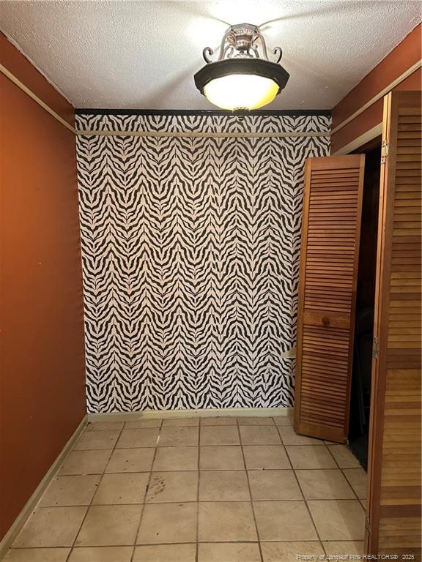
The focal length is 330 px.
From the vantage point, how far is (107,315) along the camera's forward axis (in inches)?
109

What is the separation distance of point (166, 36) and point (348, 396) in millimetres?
2511

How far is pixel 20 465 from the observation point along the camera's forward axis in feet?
5.82

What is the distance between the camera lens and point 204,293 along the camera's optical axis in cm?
278

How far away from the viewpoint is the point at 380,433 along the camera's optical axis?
144cm

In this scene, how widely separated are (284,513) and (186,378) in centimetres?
126

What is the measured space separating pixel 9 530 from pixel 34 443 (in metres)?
0.41

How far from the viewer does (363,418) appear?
253 centimetres

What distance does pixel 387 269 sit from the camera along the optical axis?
1.38 metres

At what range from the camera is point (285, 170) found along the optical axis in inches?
106

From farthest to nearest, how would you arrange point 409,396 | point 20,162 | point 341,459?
point 341,459, point 20,162, point 409,396

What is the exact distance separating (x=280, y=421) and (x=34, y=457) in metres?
1.84

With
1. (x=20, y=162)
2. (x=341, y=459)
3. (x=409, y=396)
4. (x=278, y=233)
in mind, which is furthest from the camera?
(x=278, y=233)

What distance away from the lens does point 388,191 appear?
135cm

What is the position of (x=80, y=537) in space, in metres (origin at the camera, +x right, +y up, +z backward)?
(-0.66, -1.31, -1.71)

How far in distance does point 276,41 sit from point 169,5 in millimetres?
607

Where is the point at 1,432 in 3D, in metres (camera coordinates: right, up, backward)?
(-1.00, -0.72, -1.59)

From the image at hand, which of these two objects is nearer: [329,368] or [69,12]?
[69,12]

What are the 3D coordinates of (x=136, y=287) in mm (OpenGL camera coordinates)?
(-610, -57, -2746)

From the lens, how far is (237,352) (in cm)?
285

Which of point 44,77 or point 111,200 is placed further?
point 111,200

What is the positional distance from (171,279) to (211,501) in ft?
5.11
